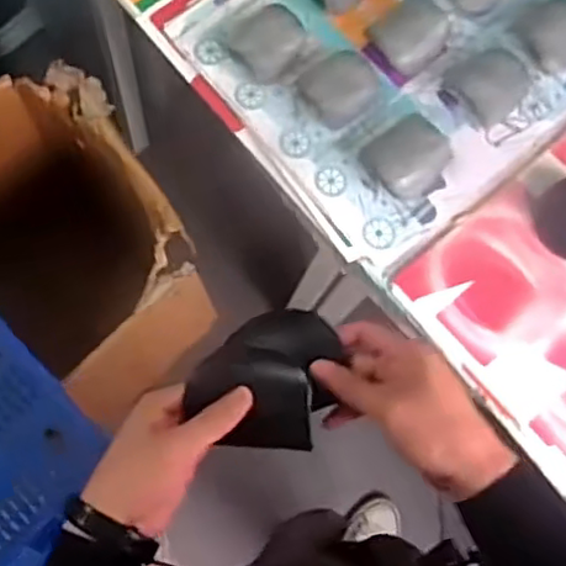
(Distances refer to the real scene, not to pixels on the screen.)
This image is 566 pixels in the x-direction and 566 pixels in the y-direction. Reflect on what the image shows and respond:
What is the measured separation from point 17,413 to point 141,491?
51.0 cm

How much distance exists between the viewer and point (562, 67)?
984mm

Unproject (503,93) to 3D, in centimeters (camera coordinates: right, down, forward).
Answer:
(26.3, -23.3, 95.9)

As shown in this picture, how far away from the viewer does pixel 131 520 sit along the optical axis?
50.7 centimetres

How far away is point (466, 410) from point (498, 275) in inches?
16.54

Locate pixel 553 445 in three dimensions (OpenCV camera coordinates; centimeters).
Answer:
(28.7, 17.6, 88.3)

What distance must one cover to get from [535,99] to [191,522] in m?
1.079

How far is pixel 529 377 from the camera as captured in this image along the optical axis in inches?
35.54

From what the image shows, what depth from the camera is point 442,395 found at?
52.6cm

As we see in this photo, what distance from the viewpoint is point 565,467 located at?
2.901ft

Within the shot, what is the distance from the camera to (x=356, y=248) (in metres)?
0.909

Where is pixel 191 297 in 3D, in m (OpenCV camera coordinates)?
(-0.132, 0.020, 1.063)

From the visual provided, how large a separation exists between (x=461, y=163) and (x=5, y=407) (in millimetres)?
653

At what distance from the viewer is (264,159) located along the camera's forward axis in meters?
0.927

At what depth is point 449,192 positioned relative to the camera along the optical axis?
932 mm

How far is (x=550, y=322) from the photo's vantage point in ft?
3.031
